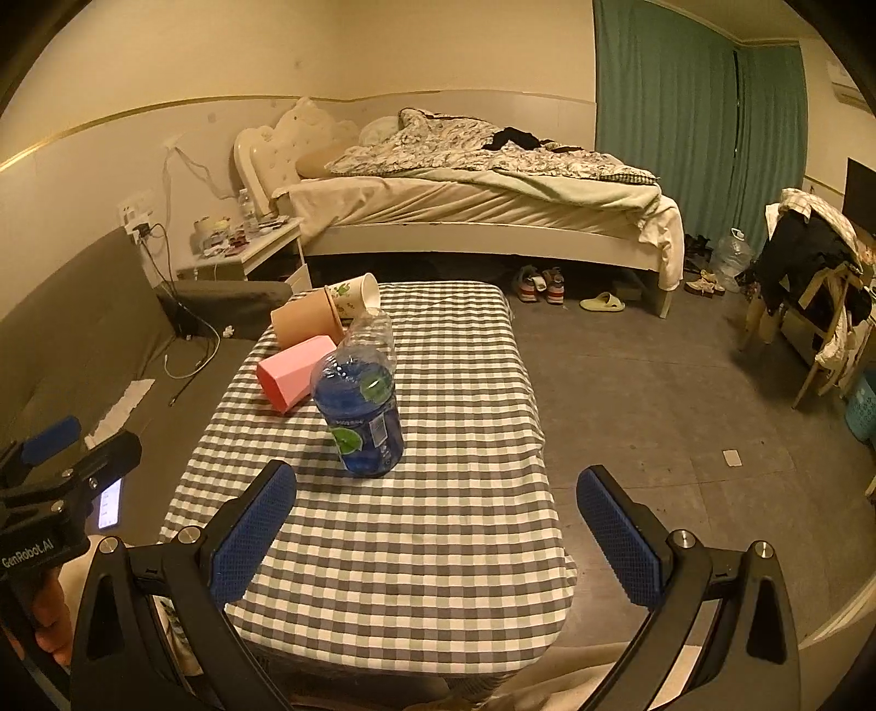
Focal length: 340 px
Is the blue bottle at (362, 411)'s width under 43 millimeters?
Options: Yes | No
No

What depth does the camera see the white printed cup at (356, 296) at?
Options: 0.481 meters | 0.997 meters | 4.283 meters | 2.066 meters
0.481 meters

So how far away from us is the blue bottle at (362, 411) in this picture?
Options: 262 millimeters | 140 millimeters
262 millimeters

